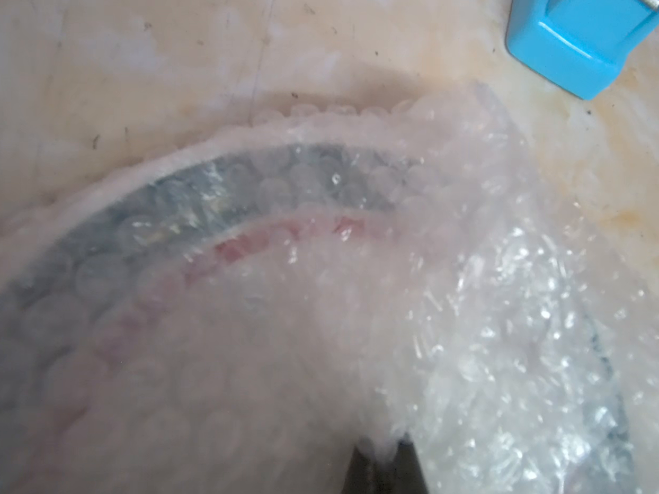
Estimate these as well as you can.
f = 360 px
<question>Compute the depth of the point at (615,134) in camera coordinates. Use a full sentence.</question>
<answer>The range from the camera to the point at (615,134) is 153 millimetres.</answer>
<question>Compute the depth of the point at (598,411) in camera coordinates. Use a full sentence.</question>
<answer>The range from the camera to the point at (598,411) is 101 millimetres.</answer>
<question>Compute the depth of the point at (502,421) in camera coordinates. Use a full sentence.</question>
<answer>The range from the camera to the point at (502,421) is 96 millimetres.</answer>
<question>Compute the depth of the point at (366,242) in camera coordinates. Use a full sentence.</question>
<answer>The range from the camera to the point at (366,242) is 104 millimetres.</answer>
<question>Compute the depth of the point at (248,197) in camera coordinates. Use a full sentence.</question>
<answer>The range from the camera to the point at (248,197) is 103 millimetres.</answer>
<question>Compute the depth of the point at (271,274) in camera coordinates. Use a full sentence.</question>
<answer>The range from the camera to the point at (271,274) is 101 millimetres.</answer>
